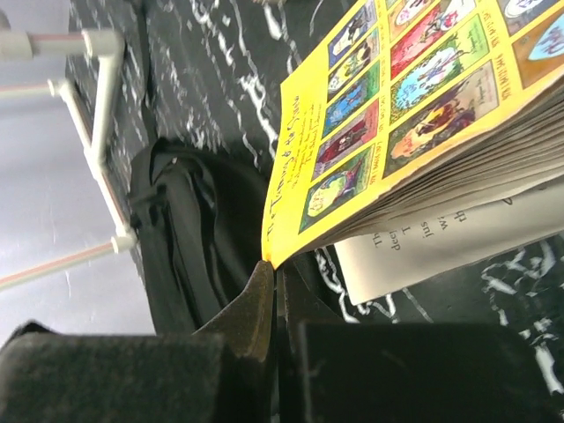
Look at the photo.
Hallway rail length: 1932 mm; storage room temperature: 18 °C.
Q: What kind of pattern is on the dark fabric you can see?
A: It has a pale, vine-like floral pattern.
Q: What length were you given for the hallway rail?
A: 1932 mm
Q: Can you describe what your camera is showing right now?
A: I see a dark gripper at the bottom touching a book or magazine with a yellow picture-covered cover, lying on dark patterned fabric beside some bunched black cloth and a pale tubular frame.
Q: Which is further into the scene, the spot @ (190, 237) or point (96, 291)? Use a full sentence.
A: Looking at the spot @ (190, 237) and point (96, 291), the one further back is point (96, 291).
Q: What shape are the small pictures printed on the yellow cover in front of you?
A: They are rectangular.
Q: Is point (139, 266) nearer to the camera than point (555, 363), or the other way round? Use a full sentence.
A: Between point (555, 363) and point (139, 266), the one closer to the camera is point (555, 363).
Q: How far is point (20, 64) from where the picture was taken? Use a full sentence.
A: In this image, the depth of point (20, 64) is roughly 83.4 cm.
